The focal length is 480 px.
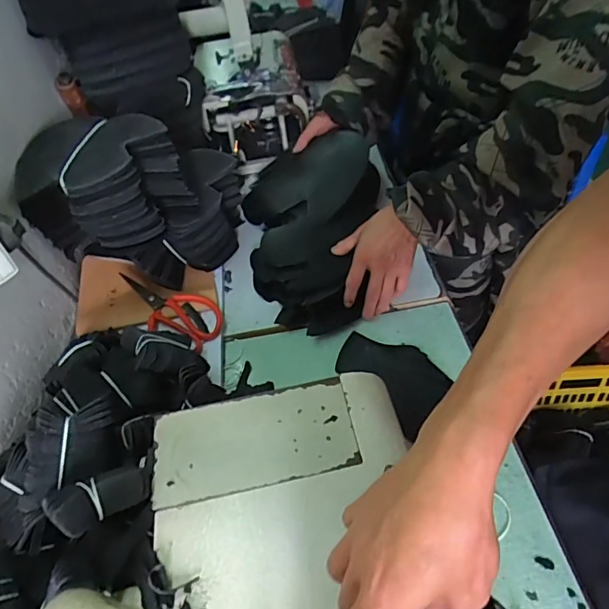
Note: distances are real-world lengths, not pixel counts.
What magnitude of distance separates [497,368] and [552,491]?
1.180 ft

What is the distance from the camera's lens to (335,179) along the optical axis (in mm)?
756

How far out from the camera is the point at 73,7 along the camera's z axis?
0.653m

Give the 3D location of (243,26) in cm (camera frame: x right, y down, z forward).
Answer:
(-10.3, -46.5, 80.2)

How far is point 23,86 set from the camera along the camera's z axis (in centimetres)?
66.1

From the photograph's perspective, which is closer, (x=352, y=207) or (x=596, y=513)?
(x=596, y=513)

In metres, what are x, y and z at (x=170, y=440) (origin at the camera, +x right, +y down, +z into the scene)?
(-0.121, 0.123, 0.433)

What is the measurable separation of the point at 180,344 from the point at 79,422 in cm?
16.6

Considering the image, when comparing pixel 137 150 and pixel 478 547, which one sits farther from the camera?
pixel 137 150

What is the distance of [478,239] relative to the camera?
0.610m

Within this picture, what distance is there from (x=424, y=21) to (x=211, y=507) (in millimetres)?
635

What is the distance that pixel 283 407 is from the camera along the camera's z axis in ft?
1.443

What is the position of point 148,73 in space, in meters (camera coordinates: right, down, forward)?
(-0.245, -0.362, 0.751)

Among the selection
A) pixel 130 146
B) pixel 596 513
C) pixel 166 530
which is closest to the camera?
pixel 166 530

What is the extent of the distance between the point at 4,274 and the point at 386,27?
60.0 cm

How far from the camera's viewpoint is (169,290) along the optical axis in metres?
0.735

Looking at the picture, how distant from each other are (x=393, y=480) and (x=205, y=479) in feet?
0.610

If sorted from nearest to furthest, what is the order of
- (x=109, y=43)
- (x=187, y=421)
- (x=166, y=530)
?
(x=166, y=530) → (x=187, y=421) → (x=109, y=43)

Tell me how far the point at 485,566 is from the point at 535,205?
1.398 feet

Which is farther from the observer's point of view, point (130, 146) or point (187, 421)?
point (130, 146)

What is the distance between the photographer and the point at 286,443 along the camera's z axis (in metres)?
0.416

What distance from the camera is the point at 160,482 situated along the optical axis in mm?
408

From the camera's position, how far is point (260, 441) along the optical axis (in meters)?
0.420
